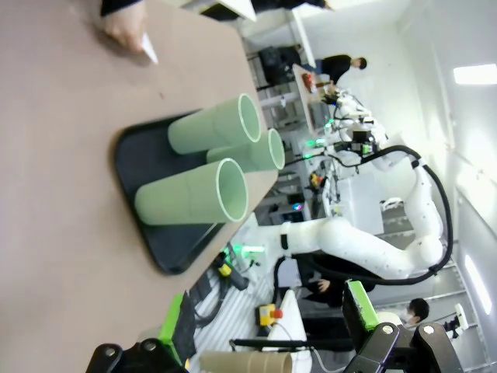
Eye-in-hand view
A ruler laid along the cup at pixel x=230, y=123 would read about 17.1 cm.
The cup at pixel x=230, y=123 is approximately 7.0 cm in width.
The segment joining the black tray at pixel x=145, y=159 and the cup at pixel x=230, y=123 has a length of 15.4 cm.
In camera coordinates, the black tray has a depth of 45.3 cm.
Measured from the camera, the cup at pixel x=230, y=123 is 45.3 cm away.
